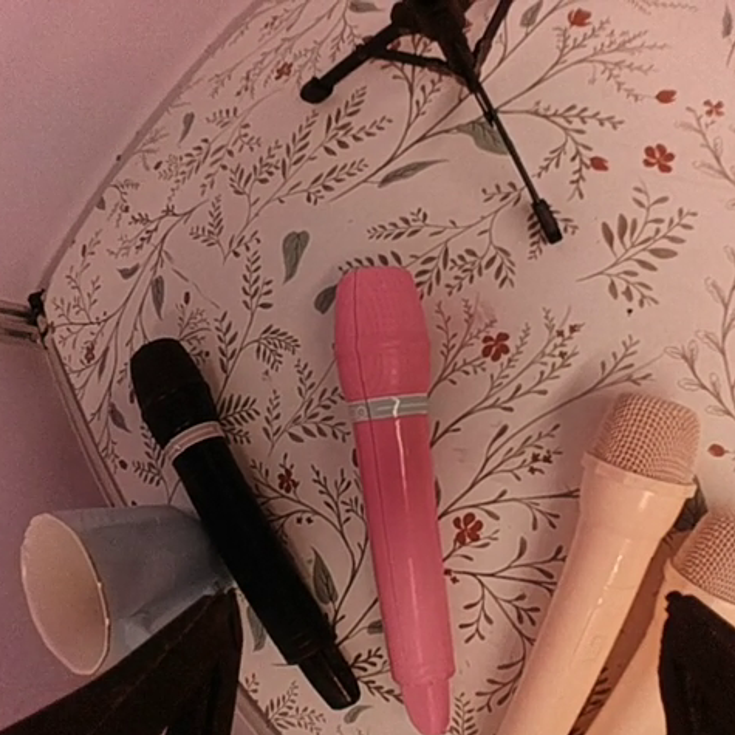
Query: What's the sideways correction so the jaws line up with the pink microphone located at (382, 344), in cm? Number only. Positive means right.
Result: -2.8
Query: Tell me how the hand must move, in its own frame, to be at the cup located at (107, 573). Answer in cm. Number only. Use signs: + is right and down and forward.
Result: (-15.1, 7.8, 6.8)
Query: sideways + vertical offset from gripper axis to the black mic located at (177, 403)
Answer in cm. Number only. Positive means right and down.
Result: (-15.2, 4.9)
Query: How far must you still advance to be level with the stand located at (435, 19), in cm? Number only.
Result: 18.9
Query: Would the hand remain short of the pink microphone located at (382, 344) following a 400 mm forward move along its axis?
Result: No
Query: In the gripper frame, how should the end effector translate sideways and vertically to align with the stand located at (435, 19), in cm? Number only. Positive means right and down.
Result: (-0.6, -14.0)
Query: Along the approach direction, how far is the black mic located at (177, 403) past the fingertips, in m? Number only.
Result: 0.172
